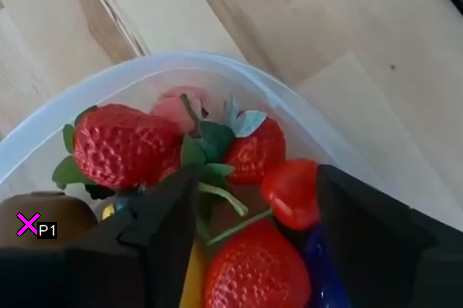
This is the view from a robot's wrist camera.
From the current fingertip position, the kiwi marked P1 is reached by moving 9cm left, 2cm down and 1cm forward.
